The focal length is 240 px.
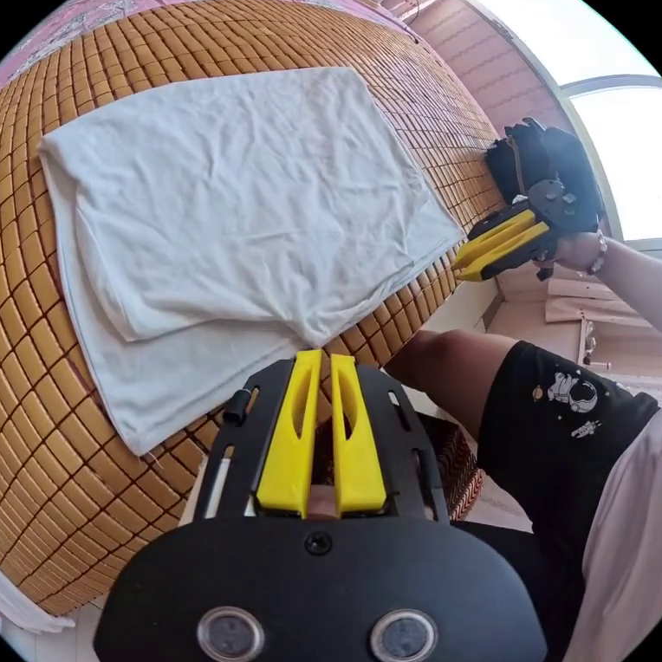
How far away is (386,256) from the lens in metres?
0.262

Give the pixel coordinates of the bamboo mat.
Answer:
(15, 413)

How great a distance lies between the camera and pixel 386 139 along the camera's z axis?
0.282 m

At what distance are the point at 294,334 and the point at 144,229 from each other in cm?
15.4

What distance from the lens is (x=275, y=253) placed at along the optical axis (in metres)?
0.204

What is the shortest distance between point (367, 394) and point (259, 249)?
160mm

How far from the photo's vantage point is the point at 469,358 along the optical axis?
35.2 centimetres

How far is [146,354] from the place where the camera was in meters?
0.152

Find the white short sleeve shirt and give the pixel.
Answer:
(239, 188)

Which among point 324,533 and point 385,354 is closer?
point 324,533

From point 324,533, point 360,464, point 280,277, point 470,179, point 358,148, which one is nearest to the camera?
point 324,533

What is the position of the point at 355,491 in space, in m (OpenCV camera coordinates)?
(0.007, 0.045, 0.059)

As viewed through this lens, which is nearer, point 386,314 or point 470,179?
point 386,314

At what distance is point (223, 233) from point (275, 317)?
83 millimetres

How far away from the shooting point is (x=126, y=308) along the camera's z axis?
0.466 feet

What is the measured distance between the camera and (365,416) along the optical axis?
0.274ft

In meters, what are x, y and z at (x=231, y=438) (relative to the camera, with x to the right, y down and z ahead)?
(-0.033, 0.035, 0.072)

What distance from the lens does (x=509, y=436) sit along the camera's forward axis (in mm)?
264

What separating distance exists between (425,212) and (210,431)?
0.365 meters

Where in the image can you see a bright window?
(645, 161)
